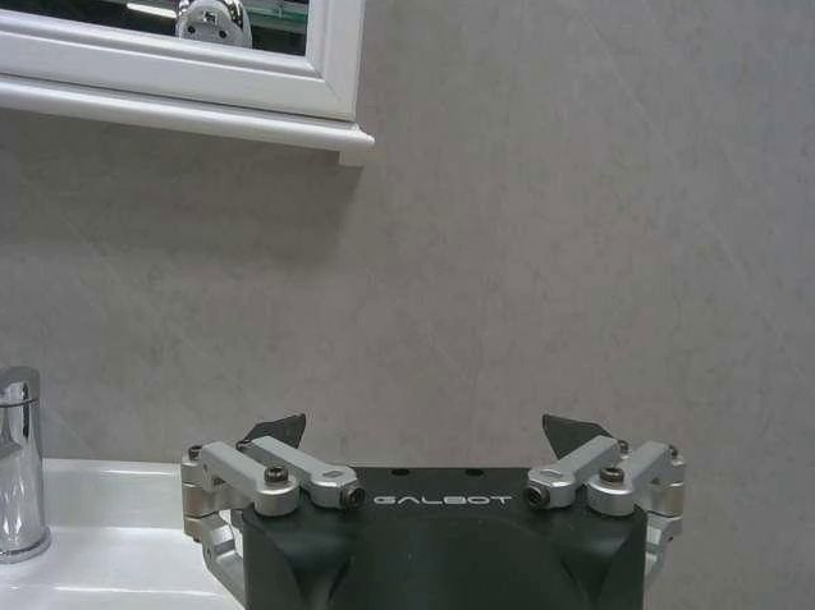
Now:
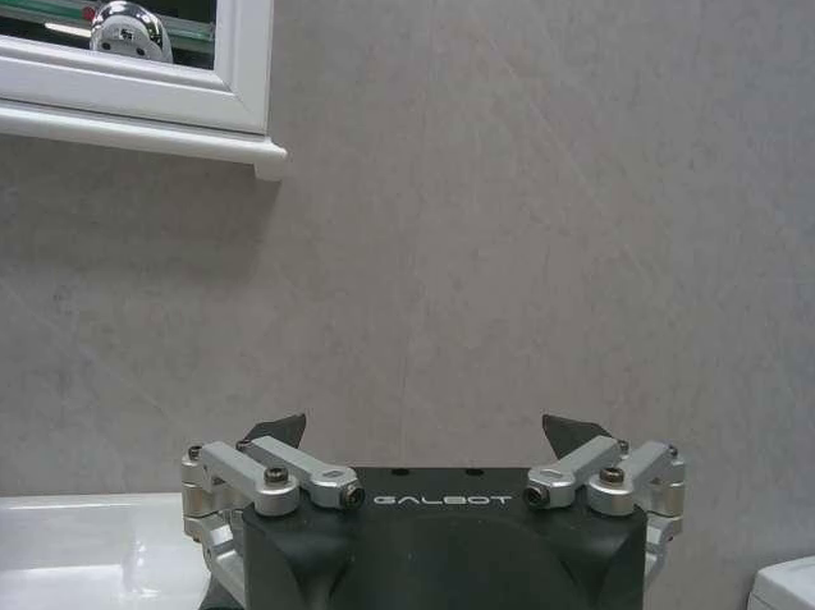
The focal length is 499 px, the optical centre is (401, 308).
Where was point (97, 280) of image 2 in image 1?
[187, 262]
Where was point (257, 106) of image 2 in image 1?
[346, 92]
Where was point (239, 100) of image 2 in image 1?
[329, 86]
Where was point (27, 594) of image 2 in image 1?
[125, 550]
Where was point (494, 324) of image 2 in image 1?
[573, 317]
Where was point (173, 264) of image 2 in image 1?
[257, 248]
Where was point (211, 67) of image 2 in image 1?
[302, 52]
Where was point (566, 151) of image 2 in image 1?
[660, 136]
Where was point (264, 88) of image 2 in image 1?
[354, 74]
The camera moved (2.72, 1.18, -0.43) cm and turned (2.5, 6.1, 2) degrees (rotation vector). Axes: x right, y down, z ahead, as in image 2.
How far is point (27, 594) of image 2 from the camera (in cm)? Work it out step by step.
Match in image 1: (125, 550)
Lens distortion: small
Without the rotation = (125, 550) rotated by (-2.5, -6.1, -2) degrees = (53, 607)
Shift in x = 53 - 27 = 26 px
Pixels from centre = 53 - 401 = -348 px
Depth = (focal length × move right - pixels from centre × move ahead) / shift = (499 × 2.72 - (-348) × (-0.43)) / 26 = (1357.28 - 149.64) / 26 = 1207.64 / 26 = 46.4 cm
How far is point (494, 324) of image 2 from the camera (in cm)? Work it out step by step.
Match in image 1: (573, 317)
Lens distortion: small
Without the rotation = (573, 317) rotated by (-2.5, -6.1, -2) degrees = (516, 333)
Shift in x = 516 - 494 = 22 px
Pixels from centre = 516 - 401 = 115 px
Depth = (focal length × move right - pixels from centre × move ahead) / shift = (499 × 2.72 - 115 × (-0.43)) / 22 = (1357.28 - (-49.45)) / 22 = 1406.73 / 22 = 63.9 cm
